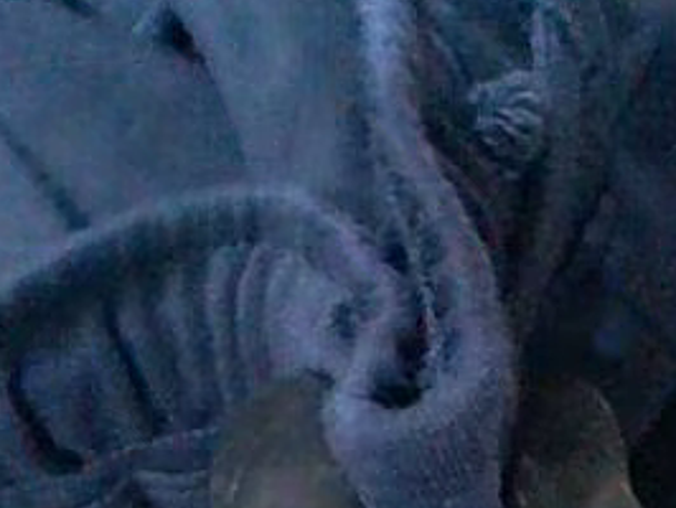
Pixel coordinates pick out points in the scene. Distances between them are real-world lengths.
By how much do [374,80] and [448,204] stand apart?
18 millimetres

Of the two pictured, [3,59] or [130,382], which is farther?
[3,59]

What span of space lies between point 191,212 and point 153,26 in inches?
1.88

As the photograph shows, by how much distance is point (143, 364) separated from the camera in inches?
4.03

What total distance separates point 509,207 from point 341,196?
0.016 metres

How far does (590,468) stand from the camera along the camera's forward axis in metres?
0.070

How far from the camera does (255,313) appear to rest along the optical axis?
0.315ft

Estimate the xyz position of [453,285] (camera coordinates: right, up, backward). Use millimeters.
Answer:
(8, -2, -69)

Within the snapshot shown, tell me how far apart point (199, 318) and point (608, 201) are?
5.0 cm

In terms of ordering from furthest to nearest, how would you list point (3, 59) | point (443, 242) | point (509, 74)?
point (3, 59)
point (509, 74)
point (443, 242)

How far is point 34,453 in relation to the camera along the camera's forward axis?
0.351 ft

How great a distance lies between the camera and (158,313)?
0.329 ft

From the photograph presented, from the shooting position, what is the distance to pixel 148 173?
12.3 centimetres

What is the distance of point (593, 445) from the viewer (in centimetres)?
7.2

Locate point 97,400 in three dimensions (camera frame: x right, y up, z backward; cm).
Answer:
(-2.4, -1.5, -10.4)

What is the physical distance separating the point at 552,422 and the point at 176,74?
74 millimetres

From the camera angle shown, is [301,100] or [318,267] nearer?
[318,267]

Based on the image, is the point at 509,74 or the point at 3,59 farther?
the point at 3,59

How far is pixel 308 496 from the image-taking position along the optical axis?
0.066m

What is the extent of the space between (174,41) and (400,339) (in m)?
0.077

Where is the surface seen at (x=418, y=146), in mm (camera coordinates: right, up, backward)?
(6, 8, -79)

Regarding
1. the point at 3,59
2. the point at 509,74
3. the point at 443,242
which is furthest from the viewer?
the point at 3,59

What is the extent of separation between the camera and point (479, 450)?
0.064 meters
